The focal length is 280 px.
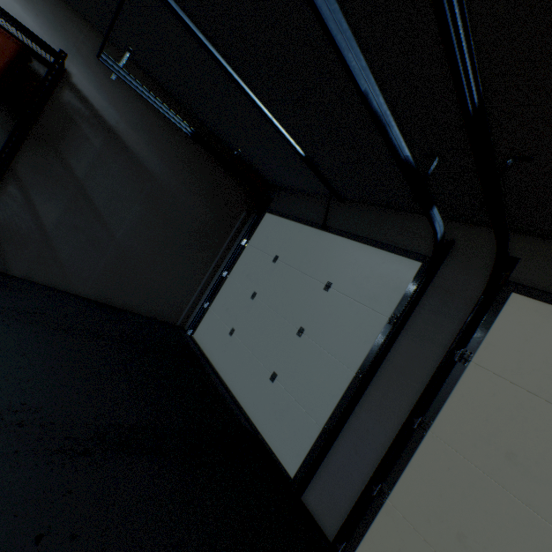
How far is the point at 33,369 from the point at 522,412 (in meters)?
3.02

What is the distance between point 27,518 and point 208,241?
10.5 feet

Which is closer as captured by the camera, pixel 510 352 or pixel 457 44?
pixel 457 44

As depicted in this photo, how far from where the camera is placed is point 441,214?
7.38ft

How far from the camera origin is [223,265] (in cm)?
418

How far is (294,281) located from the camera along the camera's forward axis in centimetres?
308

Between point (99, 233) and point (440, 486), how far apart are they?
375 centimetres

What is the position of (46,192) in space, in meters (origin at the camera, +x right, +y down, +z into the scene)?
(-2.28, -0.83, 2.80)

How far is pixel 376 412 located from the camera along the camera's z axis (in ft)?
6.79

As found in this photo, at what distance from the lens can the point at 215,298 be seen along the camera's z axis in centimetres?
394

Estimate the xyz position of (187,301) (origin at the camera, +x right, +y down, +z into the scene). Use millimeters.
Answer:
(-1291, 366, 4104)

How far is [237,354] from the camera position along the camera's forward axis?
3222 millimetres

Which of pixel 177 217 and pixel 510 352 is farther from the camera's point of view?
pixel 177 217

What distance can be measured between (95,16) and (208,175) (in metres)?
1.69

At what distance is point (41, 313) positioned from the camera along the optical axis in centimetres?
253

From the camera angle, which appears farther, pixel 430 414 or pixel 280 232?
pixel 280 232

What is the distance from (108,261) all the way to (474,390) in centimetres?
369

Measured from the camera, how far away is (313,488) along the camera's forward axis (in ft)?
7.04

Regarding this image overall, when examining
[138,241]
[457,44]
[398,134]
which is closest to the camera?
[457,44]

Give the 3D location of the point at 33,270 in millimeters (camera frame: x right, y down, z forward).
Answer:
(-2546, -60, 2949)

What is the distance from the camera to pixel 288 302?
3015 millimetres

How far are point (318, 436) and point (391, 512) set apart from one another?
65 cm

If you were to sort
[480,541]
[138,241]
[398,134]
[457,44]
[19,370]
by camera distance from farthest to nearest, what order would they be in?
[138,241] → [19,370] → [480,541] → [398,134] → [457,44]
